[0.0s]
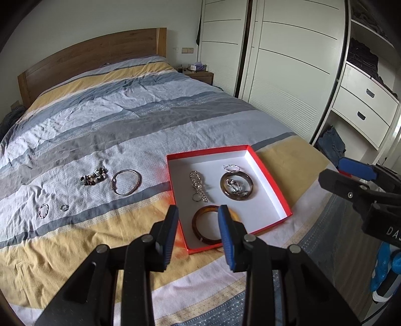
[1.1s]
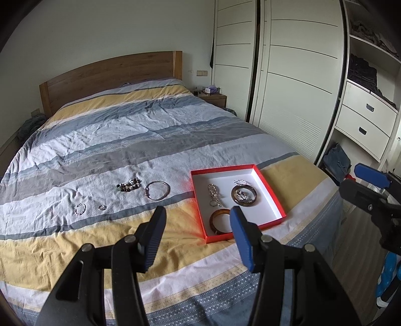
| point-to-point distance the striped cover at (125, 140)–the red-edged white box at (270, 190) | 0.623 metres |
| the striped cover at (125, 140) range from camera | 0.644 metres |
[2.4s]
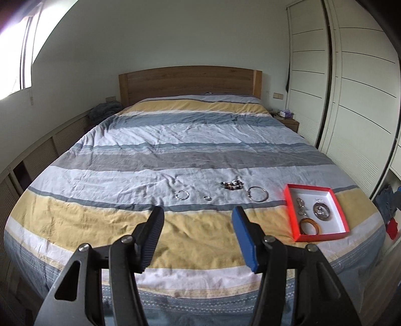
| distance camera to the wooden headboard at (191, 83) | 1.694 metres |
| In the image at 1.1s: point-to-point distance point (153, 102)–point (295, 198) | 1.235 metres |
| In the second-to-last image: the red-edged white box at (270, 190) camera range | 0.386 metres |
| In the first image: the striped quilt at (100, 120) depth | 0.498 metres |
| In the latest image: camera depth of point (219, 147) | 0.750 metres |
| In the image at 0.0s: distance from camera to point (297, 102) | 0.932 metres |
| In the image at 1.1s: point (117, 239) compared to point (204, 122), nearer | point (117, 239) |
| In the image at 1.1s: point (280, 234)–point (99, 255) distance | 0.372 metres |
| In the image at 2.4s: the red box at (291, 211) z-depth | 0.377 metres |
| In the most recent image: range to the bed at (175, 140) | 0.822 metres |
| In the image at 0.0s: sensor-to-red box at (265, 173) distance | 0.320 metres |
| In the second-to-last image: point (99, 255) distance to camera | 0.061 metres |
